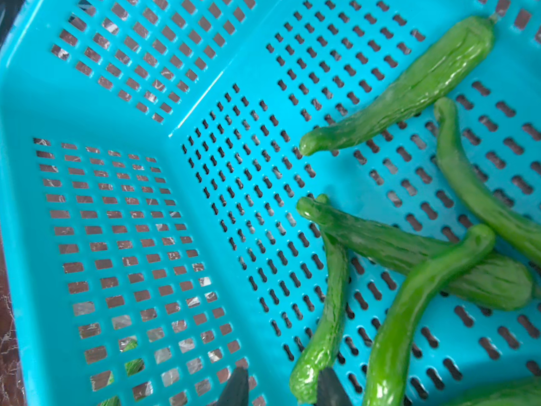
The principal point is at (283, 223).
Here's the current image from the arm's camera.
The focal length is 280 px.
> What are the components, in inches, of the vector that starts at the fingertips and ends at the green pepper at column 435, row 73? Use camera axes x right, y down, z forward.
(3.0, -4.6, 1.8)
